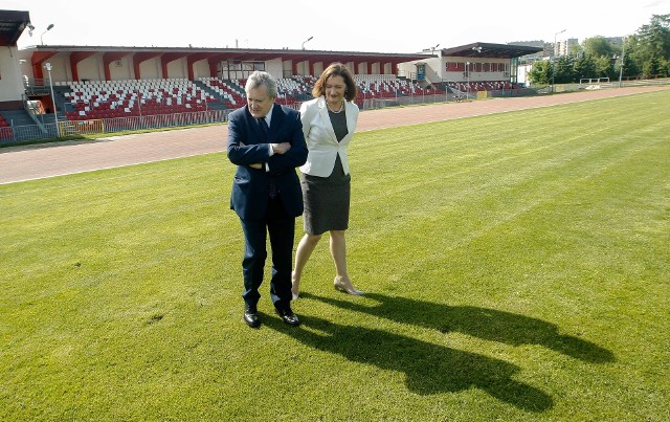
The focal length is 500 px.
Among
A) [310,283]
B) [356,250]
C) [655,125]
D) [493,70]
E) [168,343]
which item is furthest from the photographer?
[493,70]

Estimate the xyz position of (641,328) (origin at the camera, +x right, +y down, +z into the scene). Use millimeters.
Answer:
(2234, 855, 3662)

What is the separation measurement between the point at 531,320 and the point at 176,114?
1140 inches

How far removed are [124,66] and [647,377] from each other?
137ft

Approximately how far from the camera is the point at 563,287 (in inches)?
175

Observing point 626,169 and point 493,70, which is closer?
point 626,169

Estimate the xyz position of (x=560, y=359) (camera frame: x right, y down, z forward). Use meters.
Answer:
(1.48, 0.98, 3.30)

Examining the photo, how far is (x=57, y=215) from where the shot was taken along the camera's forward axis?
7879 millimetres

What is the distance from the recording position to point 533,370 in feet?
10.5

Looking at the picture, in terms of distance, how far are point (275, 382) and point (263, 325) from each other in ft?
2.78

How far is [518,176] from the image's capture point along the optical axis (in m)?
9.34

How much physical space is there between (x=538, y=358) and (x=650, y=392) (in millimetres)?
637

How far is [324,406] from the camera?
9.45 ft

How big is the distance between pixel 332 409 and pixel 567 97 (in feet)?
160

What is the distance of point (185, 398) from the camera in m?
3.01

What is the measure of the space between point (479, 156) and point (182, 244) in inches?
320

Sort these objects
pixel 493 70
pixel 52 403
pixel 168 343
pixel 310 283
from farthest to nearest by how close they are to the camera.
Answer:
pixel 493 70
pixel 310 283
pixel 168 343
pixel 52 403

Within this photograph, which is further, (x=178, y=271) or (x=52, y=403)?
(x=178, y=271)

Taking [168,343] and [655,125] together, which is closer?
[168,343]

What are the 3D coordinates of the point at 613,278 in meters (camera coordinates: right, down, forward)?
(2.57, 0.62, 4.62)

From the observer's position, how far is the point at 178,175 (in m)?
11.3

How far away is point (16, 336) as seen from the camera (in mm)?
3855

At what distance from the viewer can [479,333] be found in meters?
3.69
